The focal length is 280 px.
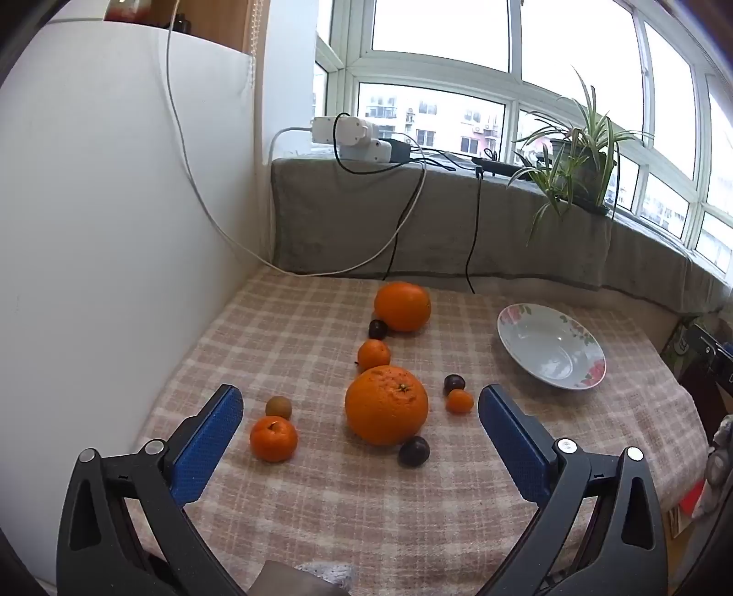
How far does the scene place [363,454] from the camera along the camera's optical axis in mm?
223

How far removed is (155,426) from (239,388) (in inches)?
4.24

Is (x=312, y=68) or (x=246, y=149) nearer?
(x=246, y=149)

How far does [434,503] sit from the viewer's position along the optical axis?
18.2cm

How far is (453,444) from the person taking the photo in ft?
0.76

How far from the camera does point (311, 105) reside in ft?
1.88

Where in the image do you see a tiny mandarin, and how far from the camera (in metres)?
(459,400), 0.258 metres

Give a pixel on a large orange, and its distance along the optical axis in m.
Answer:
[385, 405], 0.213 m

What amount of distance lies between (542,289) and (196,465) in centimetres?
57.9

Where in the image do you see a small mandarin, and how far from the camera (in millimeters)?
(373,355), 302 millimeters

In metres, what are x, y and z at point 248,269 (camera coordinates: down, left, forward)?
(-0.062, 0.196, 0.460)

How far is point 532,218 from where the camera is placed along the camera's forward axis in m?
0.41

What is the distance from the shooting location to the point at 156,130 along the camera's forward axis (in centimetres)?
18.8

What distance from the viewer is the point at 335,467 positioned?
0.21 meters

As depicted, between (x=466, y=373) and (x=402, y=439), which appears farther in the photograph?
(x=466, y=373)

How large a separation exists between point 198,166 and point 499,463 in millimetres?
465

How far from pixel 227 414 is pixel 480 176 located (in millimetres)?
460

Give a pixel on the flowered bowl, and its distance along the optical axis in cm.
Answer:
(550,348), 34.4 cm

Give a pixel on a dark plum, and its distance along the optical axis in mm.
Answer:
(414, 451), 209 mm

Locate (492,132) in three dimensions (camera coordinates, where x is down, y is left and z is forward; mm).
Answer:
(-762, -580, 974)

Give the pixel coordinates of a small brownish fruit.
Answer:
[278,408]

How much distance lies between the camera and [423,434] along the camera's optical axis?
0.24 meters

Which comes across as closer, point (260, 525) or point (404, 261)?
point (260, 525)
